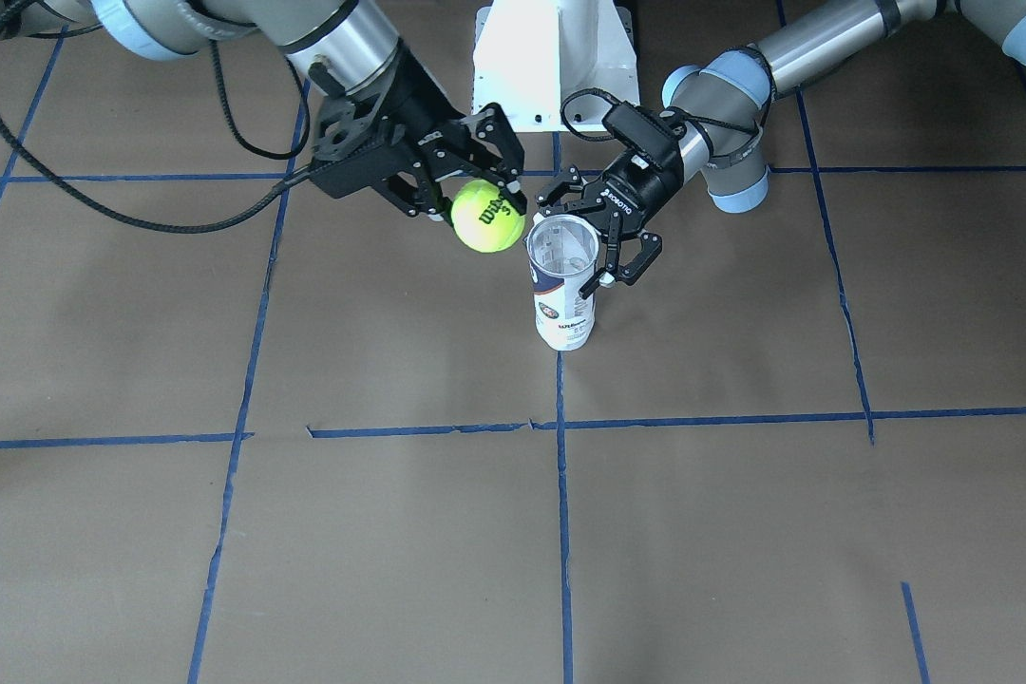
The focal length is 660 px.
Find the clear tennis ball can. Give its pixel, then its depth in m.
(562, 250), 0.772 m
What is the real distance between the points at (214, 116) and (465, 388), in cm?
61.1
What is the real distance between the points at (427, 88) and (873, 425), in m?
0.666
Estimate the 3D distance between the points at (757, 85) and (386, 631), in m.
0.734
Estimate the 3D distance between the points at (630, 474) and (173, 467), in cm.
55.0
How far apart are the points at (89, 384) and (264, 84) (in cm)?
51.9
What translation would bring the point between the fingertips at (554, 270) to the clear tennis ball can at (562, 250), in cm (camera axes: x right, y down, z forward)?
0.6, -3.0, 5.2
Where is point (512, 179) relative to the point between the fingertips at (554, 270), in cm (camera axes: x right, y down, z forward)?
-2.8, -6.8, -12.6
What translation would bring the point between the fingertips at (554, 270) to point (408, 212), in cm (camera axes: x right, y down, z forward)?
-12.6, -4.1, -11.0
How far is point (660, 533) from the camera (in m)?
0.787
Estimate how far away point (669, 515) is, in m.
0.795
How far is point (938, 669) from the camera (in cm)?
73.4
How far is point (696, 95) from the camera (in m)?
0.719
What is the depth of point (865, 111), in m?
1.072
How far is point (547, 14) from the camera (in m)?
0.908
